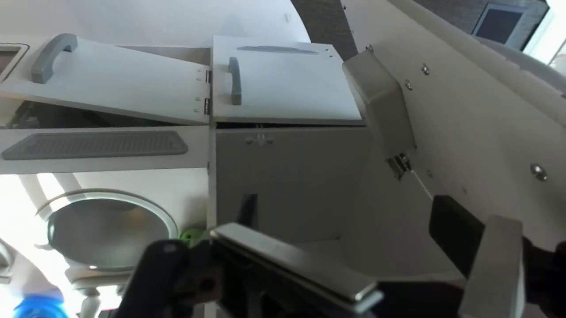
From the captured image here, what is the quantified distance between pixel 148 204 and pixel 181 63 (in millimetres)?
266

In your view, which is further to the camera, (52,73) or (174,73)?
(174,73)

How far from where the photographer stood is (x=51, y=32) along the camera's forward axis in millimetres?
653

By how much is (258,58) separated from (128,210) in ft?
1.097

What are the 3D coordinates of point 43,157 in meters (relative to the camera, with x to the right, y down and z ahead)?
(-0.264, -0.003, 0.356)

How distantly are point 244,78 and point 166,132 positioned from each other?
0.564 ft

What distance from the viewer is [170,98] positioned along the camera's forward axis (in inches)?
18.10

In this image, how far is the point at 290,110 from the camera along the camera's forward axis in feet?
1.583

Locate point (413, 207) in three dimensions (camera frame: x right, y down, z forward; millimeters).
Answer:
(173, 62, 433)

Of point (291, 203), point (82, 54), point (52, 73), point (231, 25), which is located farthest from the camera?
point (231, 25)

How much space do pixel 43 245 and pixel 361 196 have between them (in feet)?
1.542

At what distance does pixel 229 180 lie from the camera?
0.513 meters

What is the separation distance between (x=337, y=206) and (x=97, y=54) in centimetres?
46.3

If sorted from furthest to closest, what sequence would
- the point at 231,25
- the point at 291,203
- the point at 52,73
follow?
1. the point at 231,25
2. the point at 291,203
3. the point at 52,73

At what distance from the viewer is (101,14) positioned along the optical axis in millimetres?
645

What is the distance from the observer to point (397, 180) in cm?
46.1

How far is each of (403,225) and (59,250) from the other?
46.3 centimetres

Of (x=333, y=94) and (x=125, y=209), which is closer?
(x=125, y=209)

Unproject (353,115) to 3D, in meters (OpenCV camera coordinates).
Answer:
(0.105, -0.069, 0.493)

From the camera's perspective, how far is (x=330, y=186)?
563 millimetres

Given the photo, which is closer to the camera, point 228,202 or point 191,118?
point 191,118

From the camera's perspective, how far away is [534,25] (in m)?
1.537

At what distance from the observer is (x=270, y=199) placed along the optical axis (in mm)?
563
